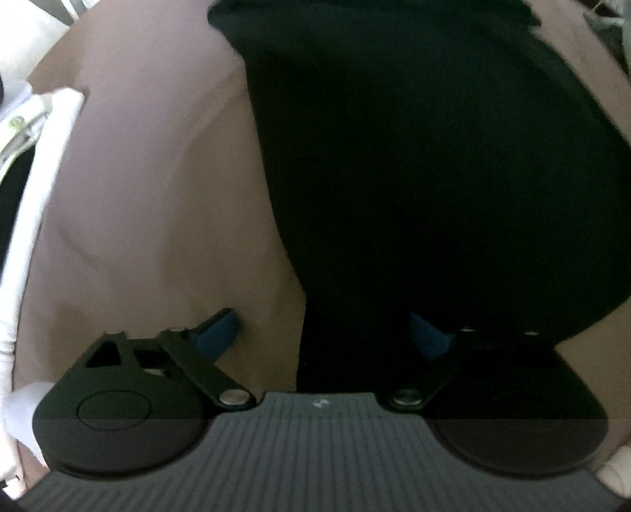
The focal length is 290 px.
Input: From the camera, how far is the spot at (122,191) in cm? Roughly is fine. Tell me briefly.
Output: Roughly 19 centimeters from the viewpoint.
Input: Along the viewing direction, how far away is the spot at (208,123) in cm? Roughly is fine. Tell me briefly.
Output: About 20 centimeters.
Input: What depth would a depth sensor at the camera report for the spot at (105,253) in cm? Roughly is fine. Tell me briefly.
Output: 18 centimeters from the camera.
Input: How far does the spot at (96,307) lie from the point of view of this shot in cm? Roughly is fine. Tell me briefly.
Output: Its depth is about 18 centimeters.
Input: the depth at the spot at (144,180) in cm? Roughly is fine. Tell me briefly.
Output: Close to 20 centimeters.
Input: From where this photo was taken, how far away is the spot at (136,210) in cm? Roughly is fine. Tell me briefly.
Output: Somewhere near 19 centimeters.
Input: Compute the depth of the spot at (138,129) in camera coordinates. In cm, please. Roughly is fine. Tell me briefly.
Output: That's 21 centimeters.
